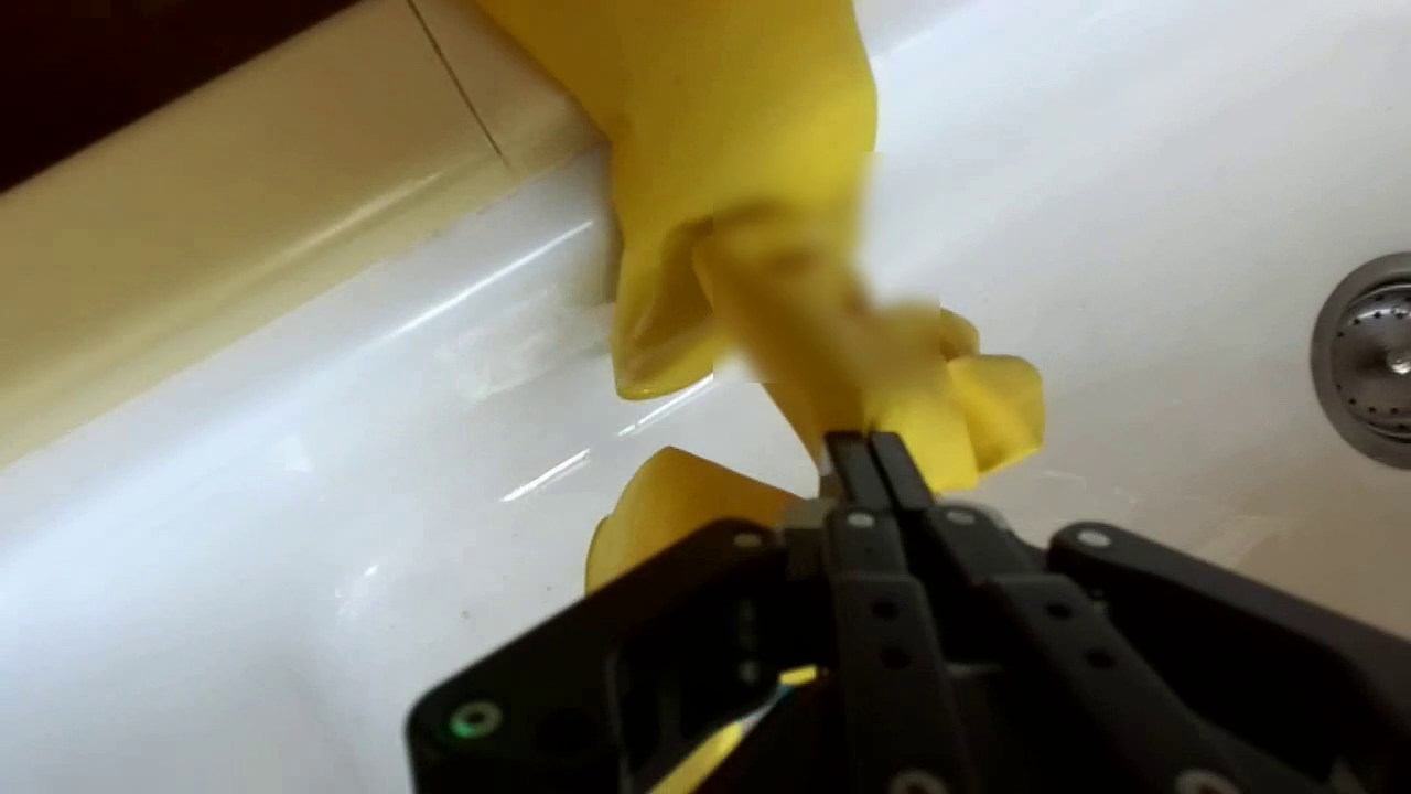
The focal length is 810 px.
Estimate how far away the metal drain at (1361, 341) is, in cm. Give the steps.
Physical span ≈ 9.4 cm
Opposite edges: (1361, 267), (1361, 450)
Apparent span = 450 - 267 = 183 px
Distance from the camera = focal length * physical span / apparent span = 810 * 9.4 / 183 = 41.6 cm
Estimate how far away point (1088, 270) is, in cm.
40.4
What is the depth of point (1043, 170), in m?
0.398
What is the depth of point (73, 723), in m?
0.258
